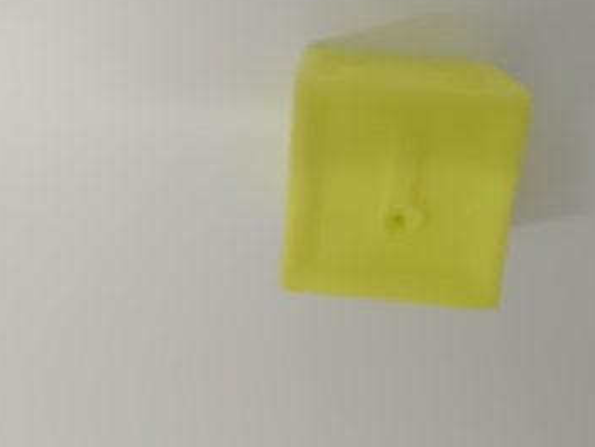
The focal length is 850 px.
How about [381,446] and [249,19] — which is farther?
[381,446]

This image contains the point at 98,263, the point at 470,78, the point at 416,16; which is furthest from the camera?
the point at 98,263

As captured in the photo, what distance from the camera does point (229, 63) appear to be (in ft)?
0.81

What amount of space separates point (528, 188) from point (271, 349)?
3.72 inches

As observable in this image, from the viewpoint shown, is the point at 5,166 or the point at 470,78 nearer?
the point at 470,78

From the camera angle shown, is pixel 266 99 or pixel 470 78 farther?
pixel 266 99

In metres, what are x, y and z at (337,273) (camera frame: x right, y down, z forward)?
(0.010, 0.012, 0.211)

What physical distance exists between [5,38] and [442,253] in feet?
0.45

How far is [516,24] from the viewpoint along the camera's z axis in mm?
241

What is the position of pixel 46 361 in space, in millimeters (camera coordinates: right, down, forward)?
(-80, 44, 277)

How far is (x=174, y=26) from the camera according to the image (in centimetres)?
24.3

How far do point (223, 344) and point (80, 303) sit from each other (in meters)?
0.05

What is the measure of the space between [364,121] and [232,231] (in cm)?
7.7

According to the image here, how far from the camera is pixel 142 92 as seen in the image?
9.81 inches

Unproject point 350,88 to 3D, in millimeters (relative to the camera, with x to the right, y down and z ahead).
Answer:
(12, -31, 198)

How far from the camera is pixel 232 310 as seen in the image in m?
0.27

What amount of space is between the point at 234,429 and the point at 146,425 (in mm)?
29

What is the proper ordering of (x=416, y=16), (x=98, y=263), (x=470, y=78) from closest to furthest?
(x=470, y=78), (x=416, y=16), (x=98, y=263)

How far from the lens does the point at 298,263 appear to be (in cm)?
21.0

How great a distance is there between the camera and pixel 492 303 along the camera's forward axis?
213 mm

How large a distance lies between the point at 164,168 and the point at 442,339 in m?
0.10

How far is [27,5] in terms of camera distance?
242 mm

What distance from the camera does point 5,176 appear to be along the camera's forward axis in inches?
10.16
